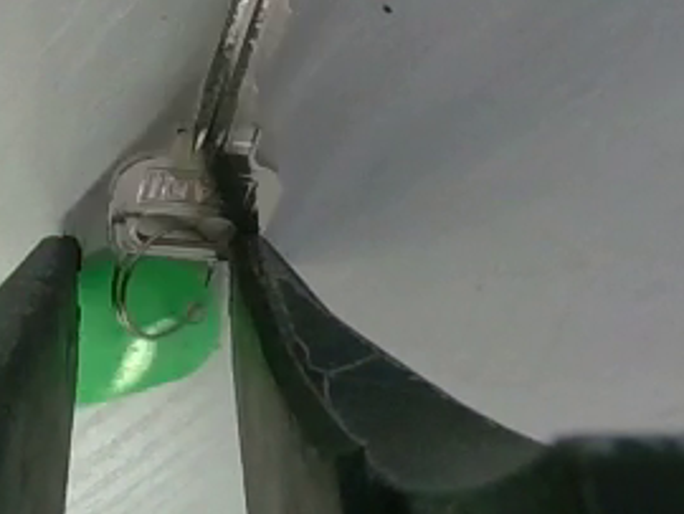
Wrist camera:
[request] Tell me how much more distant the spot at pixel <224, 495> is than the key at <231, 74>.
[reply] It's 0.057 m farther away.
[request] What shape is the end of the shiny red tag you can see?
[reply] The tag is green, not red.
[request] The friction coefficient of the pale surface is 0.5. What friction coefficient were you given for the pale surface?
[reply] The pale surface's friction coefficient is 0.5.
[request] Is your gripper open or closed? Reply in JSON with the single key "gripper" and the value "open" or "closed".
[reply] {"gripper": "open"}
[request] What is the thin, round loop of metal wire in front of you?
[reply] It is a key ring.
